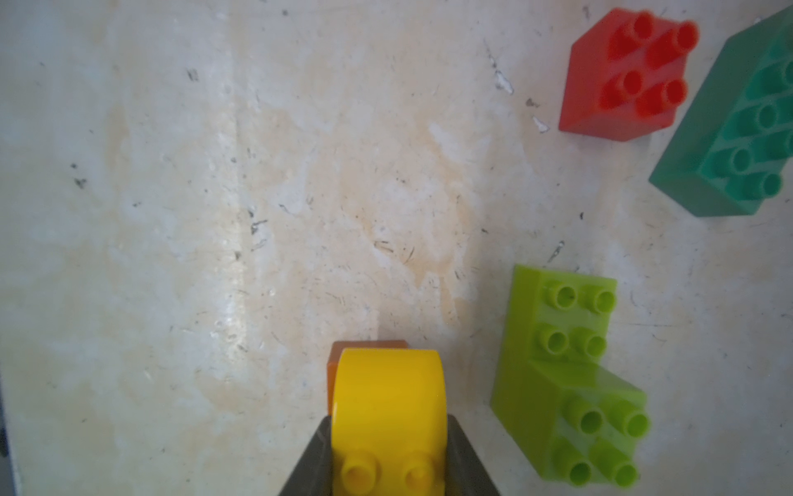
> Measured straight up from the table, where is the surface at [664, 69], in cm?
1.9 centimetres
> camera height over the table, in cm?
11.4 centimetres
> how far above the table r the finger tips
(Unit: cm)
2.6 centimetres
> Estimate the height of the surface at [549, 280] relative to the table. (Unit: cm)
1.7 centimetres
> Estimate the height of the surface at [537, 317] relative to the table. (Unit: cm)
1.8 centimetres
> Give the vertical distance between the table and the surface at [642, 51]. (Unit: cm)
1.9 centimetres
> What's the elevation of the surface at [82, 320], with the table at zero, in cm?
0.0 centimetres
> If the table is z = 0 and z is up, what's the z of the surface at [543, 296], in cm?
1.8 centimetres
